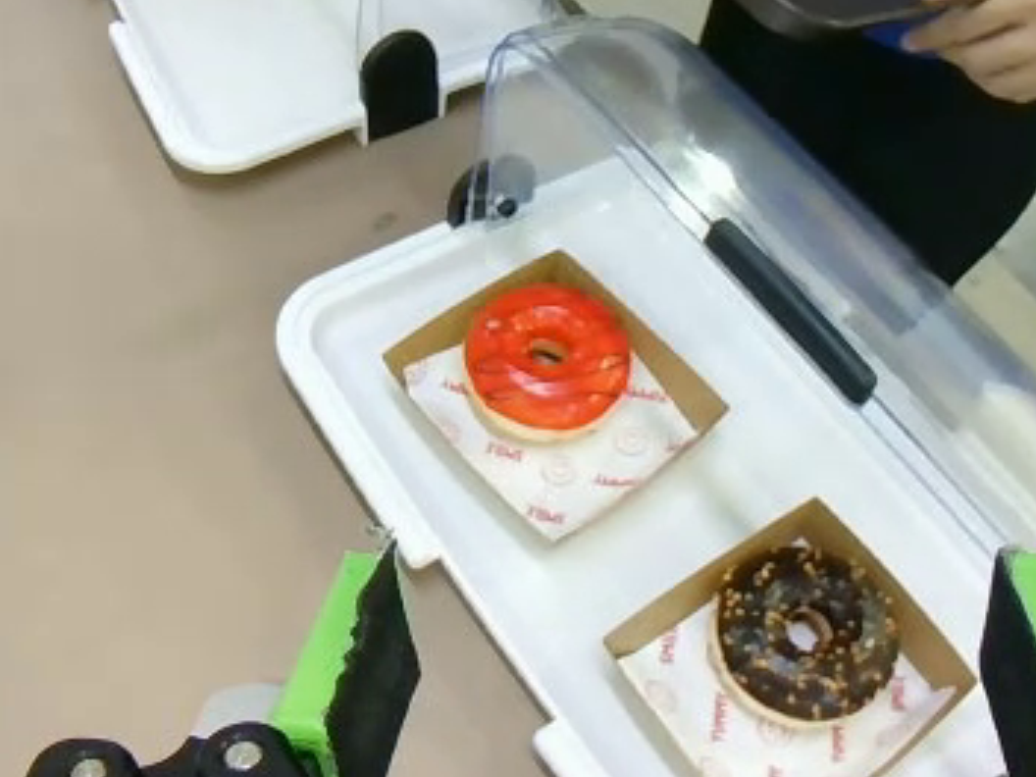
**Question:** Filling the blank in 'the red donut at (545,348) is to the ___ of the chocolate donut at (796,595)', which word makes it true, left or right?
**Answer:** Left

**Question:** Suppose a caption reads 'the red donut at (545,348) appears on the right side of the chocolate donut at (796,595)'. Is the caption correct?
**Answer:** No

